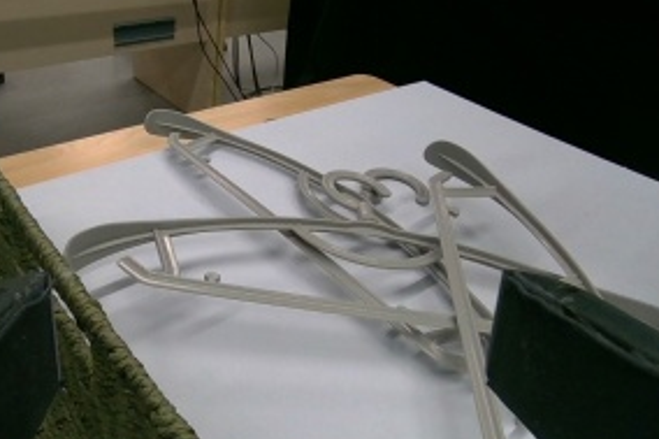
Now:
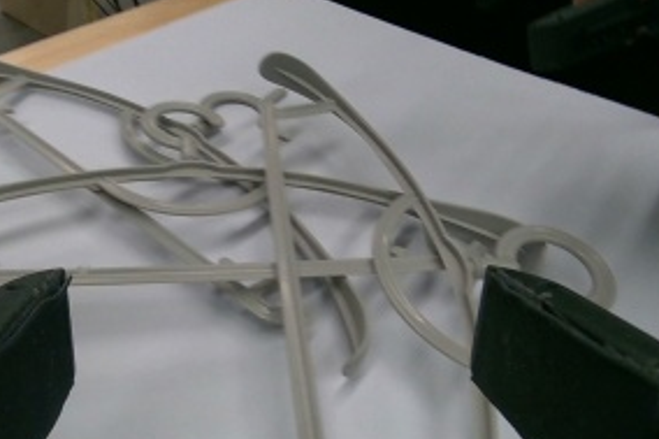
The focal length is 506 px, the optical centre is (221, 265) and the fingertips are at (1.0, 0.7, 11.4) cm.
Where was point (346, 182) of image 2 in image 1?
[507, 259]
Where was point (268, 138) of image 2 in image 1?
[439, 211]
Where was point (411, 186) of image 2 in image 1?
[574, 270]
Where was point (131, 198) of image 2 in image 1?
[321, 244]
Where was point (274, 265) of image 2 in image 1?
[454, 317]
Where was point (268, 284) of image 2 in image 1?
[444, 333]
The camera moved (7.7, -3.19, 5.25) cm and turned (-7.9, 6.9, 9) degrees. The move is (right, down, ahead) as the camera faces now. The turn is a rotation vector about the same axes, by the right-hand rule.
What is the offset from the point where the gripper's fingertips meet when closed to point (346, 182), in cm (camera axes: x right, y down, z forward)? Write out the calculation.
In image 1: (507, 259)
Lens distortion: small
Corrected for the turn = (507, 259) rotated by (7.9, -6.9, -9) degrees = (426, 153)
Parallax in x = 426 - 346 = 80 px
Pixels from centre = 426 - 221 = 205 px
Depth = (focal length * move right - pixels from centre * move ahead) / parallax = (506 * 7.7 - 205 * 5.25) / 80 = (3896.2 - 1076.25) / 80 = 2819.95 / 80 = 35.2 cm
Right of the camera = (x - centre x) * depth / focal length = (346 - 221) * 35.2 / 506 = 8.7 cm
Down from the camera = (y - centre y) * depth / focal length = (182 - 265) * 35.2 / 506 = -5.8 cm
From the fingertips = (right, down, depth) - fingertips = (8.7, -5.8, 35.2) - (1.0, 0.7, 11.4) = (7.7, -6.5, 23.8) cm
Between the fingers? no
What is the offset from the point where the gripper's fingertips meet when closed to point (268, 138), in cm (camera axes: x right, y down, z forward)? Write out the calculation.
In image 1: (439, 211)
Lens distortion: small
Corrected for the turn = (439, 211) rotated by (7.9, -6.9, -9) degrees = (359, 114)
Parallax in x = 359 - 268 = 91 px
Pixels from centre = 359 - 221 = 138 px
Depth = (focal length * move right - pixels from centre * move ahead) / parallax = (506 * 7.7 - 138 * 5.25) / 91 = (3896.2 - 724.5) / 91 = 3171.7 / 91 = 34.9 cm
Right of the camera = (x - centre x) * depth / focal length = (268 - 221) * 34.9 / 506 = 3.2 cm
Down from the camera = (y - centre y) * depth / focal length = (138 - 265) * 34.9 / 506 = -8.8 cm
From the fingertips = (right, down, depth) - fingertips = (3.2, -8.8, 34.9) - (1.0, 0.7, 11.4) = (2.2, -9.5, 23.5) cm
Between the fingers? no
